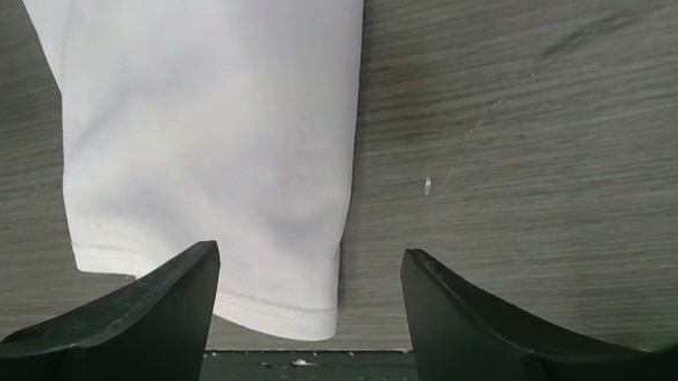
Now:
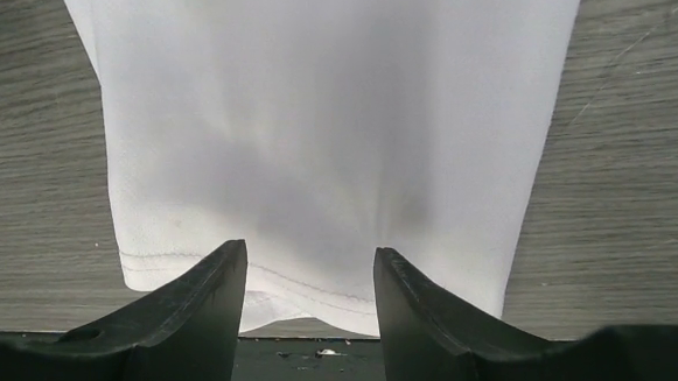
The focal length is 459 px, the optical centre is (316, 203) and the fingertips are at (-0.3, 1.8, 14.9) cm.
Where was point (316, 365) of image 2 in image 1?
[293, 373]
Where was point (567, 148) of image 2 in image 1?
[445, 200]
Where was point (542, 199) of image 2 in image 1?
[436, 237]
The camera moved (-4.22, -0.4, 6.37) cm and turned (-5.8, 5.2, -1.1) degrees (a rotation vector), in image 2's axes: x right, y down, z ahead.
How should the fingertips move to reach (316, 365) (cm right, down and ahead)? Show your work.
In image 1: (293, 373)
Lens distortion: small
With the camera's turn undone = (293, 373) rotated by (5.8, -5.2, 1.1) degrees = (250, 322)
Parallax in x = 250 - 316 = -66 px
Pixels from centre = 250 - 316 = -66 px
Depth = (focal length · move right - pixels from centre · move ahead) / parallax = (459 · (-4.22) - (-66) · 6.37) / (-66) = (-1936.98 - (-420.42)) / (-66) = -1516.56 / (-66) = 23.0 cm
Right of the camera = (x - centre x) · depth / focal length = (316 - 316) · 23.0 / 459 = 0.0 cm
Down from the camera = (y - centre y) · depth / focal length = (365 - 203) · 23.0 / 459 = 8.1 cm
From the fingertips = (right, down, depth) - fingertips = (0.0, 8.1, 23.0) - (-0.3, 1.8, 14.9) = (0.3, 6.3, 8.1) cm
Between the fingers? no
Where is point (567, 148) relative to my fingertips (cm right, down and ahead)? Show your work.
In image 1: (445, 200)
Lens distortion: small
With the camera's turn undone = (445, 200) rotated by (5.8, -5.2, 1.1) degrees = (402, 156)
Parallax in x = 402 - 567 = -165 px
Pixels from centre = 402 - 316 = 86 px
Depth = (focal length · move right - pixels from centre · move ahead) / parallax = (459 · (-4.22) - 86 · 6.37) / (-165) = (-1936.98 - 547.82) / (-165) = -2484.8 / (-165) = 15.1 cm
Right of the camera = (x - centre x) · depth / focal length = (567 - 316) · 15.1 / 459 = 8.3 cm
Down from the camera = (y - centre y) · depth / focal length = (148 - 203) · 15.1 / 459 = -1.8 cm
From the fingertips = (right, down, depth) - fingertips = (8.3, -1.8, 15.1) - (-0.3, 1.8, 14.9) = (8.6, -3.6, 0.2) cm
Between the fingers? no
